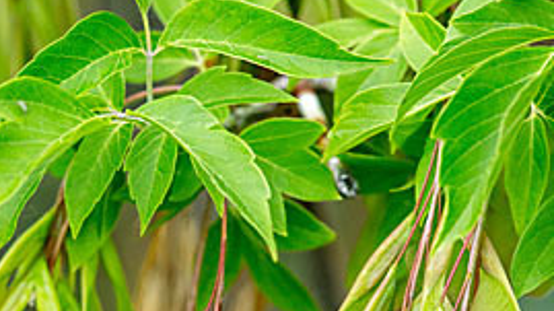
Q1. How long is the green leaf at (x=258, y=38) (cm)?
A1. roughly 4.7 centimeters

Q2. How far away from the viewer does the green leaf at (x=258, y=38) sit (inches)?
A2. roughly 15.5 inches

